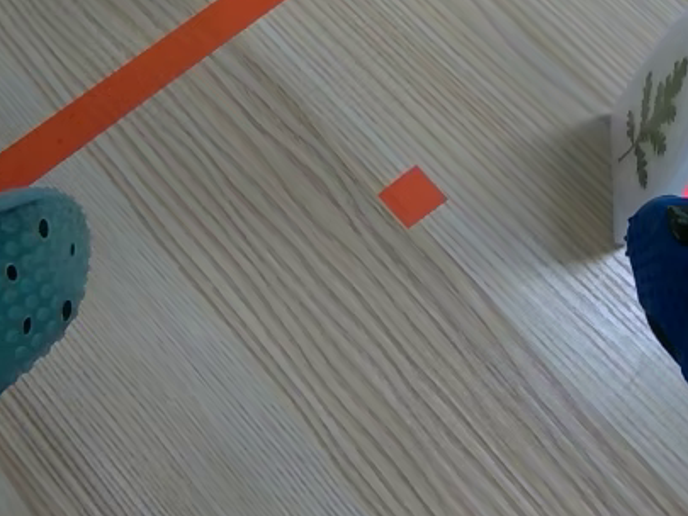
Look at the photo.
| measured depth of the spot at (197, 173) (cm) | 27.5 |
| the spot at (571, 362) z distance from camera (cm) | 24.3 |
| greater camera distance (the spot at (140, 9), the spot at (384, 454)) | spot at (140, 9) |
| the spot at (124, 172) depth value (cm) | 27.8 |
| the spot at (571, 362) → the spot at (384, 454) length (cm) | 7.6 |
| viewer distance to the spot at (524, 387) (cm) | 24.3 |
